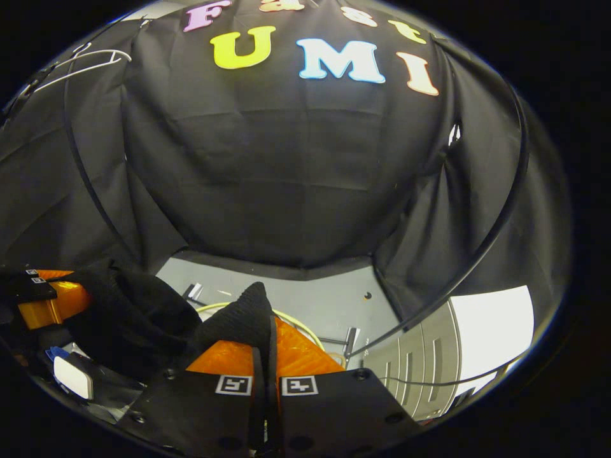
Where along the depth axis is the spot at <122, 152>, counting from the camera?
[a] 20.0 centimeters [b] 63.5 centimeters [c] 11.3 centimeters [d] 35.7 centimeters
[b] 63.5 centimeters
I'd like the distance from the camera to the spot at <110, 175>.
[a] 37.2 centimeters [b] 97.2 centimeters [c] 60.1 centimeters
[c] 60.1 centimeters
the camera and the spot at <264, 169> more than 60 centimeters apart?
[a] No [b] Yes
[b] Yes
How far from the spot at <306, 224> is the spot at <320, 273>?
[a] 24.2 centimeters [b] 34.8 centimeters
[b] 34.8 centimeters
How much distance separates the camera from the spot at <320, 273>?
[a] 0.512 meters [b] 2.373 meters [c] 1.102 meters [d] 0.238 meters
[c] 1.102 meters
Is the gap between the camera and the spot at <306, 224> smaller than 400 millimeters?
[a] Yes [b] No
[b] No
